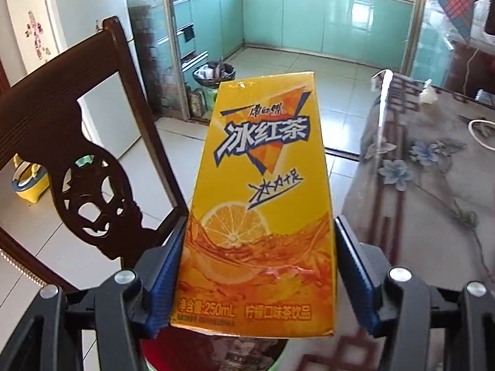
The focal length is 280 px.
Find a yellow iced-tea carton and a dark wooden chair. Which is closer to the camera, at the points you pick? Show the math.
Yellow iced-tea carton: pixel (261, 193), depth ≈ 10.4 cm
Dark wooden chair: pixel (54, 135), depth ≈ 34.0 cm
Compare the depths: 10.4 < 34.0
Closer to the camera: yellow iced-tea carton
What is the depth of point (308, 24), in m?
2.430
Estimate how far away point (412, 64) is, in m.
1.048
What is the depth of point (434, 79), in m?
1.056
